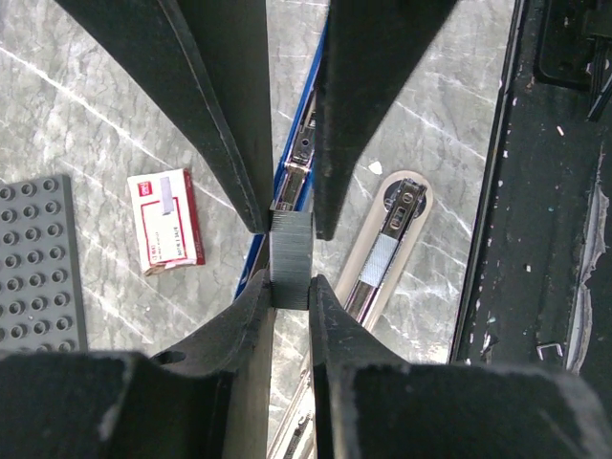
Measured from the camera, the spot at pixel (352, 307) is 25.1 cm away.
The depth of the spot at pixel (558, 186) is 27.3 cm.
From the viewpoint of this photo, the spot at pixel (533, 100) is 28.2 cm away.
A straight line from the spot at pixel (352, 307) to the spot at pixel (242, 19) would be 20.0 cm long.
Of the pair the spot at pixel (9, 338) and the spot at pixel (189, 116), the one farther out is the spot at pixel (9, 338).
